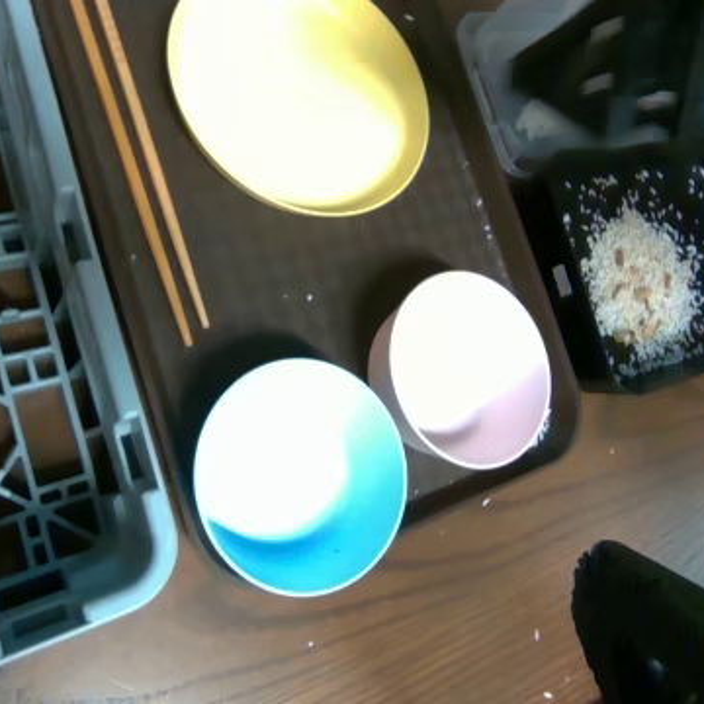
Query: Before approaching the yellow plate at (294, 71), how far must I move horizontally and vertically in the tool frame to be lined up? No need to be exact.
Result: It's 2 centimeters to the right and 5 centimeters up in the gripper's frame.
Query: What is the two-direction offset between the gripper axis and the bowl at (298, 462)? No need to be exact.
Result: The sideways and vertical offset from the gripper's axis to the bowl at (298, 462) is 2 centimeters to the right and 15 centimeters down.
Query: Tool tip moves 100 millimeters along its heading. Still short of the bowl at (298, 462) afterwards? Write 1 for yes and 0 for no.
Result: 1
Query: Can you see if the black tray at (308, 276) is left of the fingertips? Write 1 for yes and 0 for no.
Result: 0
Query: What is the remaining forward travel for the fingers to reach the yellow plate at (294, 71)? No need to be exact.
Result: I'd say 40 centimeters.
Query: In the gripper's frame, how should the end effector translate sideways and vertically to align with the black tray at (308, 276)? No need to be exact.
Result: Aligning the claw with the black tray at (308, 276) in the gripper frame takes 3 centimeters to the right and 6 centimeters down.
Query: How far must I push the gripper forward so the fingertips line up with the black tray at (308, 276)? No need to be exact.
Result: Something like 31 centimeters.
